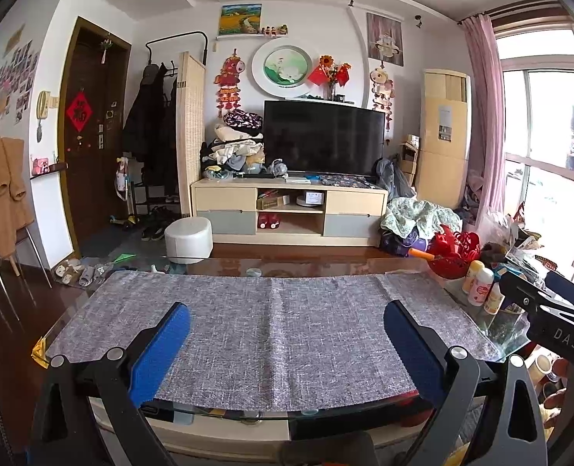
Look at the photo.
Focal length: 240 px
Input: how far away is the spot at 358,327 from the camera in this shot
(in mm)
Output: about 479 mm
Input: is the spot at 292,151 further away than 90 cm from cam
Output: yes
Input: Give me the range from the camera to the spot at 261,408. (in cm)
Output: about 29.3 cm
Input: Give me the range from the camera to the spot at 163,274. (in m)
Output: about 0.637 m
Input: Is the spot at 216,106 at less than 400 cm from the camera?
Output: yes
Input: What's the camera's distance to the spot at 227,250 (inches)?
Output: about 68.6 in
